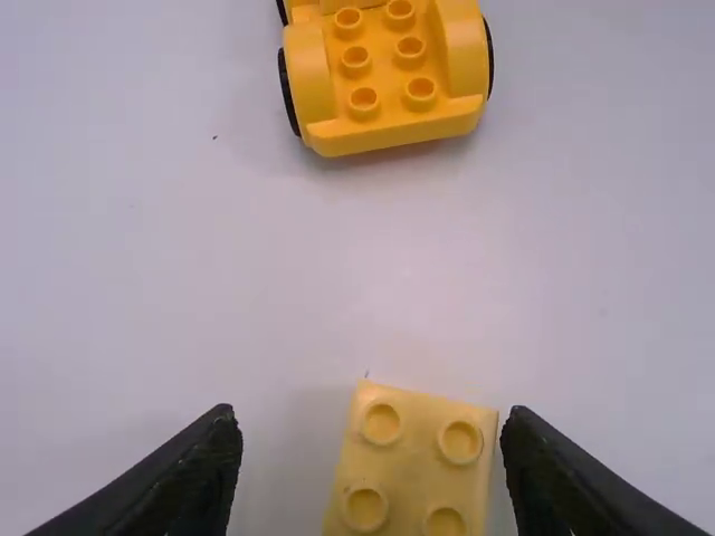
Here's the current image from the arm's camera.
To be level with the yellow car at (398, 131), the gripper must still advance 5.7 centimeters.
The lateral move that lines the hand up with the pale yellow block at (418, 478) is 1.0 centimeters right.
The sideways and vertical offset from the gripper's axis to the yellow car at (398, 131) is 0.8 centimeters right and 5.4 centimeters up.
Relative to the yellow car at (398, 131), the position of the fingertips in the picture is lower.
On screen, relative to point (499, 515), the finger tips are higher.
